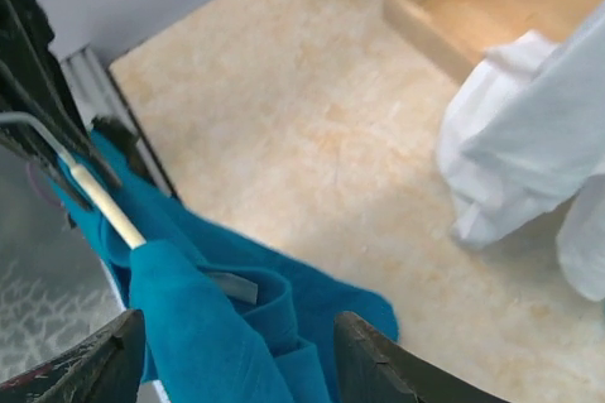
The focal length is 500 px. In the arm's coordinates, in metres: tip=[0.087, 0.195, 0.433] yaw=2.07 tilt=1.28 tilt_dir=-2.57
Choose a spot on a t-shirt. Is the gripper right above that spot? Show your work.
T-shirt: pixel (229, 366)
Going straight down, the gripper lands at: (259, 331)
Error right in the image ≈ -0.010 m
Error up in the image ≈ -0.013 m
Image right, in the arm's axes = (cos(yaw), sin(yaw)) = (cos(2.07), sin(2.07)) = (-0.479, 0.878)
Image up, in the arm's axes = (-sin(yaw), cos(yaw)) = (-0.878, -0.479)
Move = error right * image right + error up * image up = -0.010 * (-0.479, 0.878) + (-0.013) * (-0.878, -0.479) = (0.016, -0.003) m
Goal = tip + move = (0.087, 0.195) + (0.016, -0.003) = (0.103, 0.192) m
Distance to move = sqrt(0.016^2 + (-0.003)^2) = 0.016 m
Lined up (within 0.02 m)? 0.016 < 0.02, so yes
